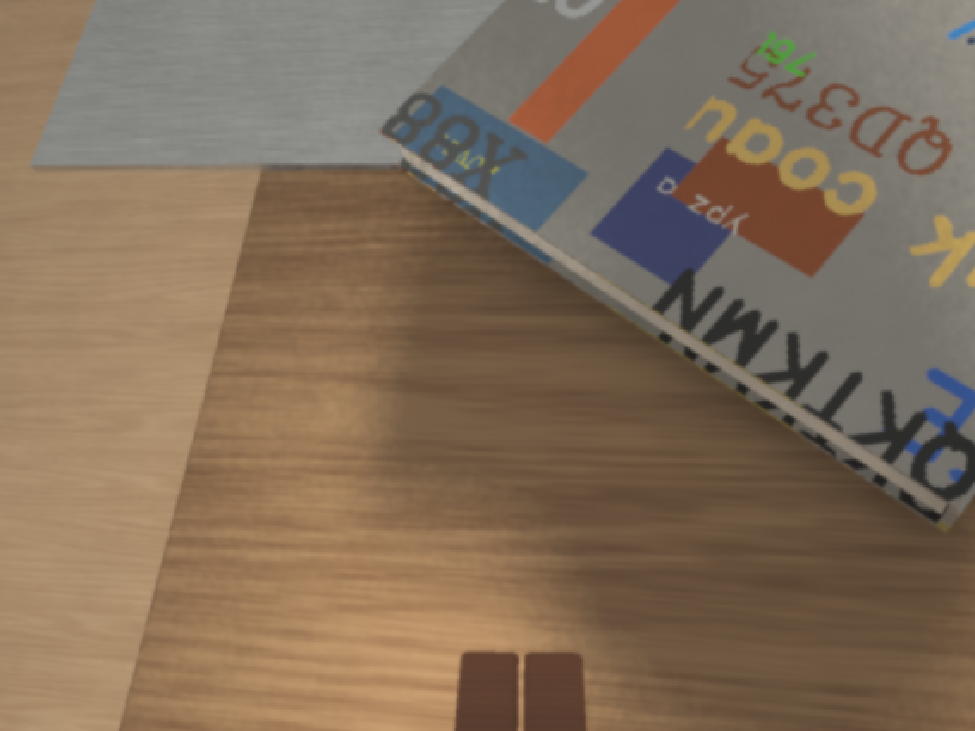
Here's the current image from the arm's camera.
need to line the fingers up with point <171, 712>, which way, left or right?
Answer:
left
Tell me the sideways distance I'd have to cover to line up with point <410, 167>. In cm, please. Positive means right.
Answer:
-2.7
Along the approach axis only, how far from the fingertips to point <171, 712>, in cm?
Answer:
3.7
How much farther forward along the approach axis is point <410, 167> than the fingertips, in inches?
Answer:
4.9
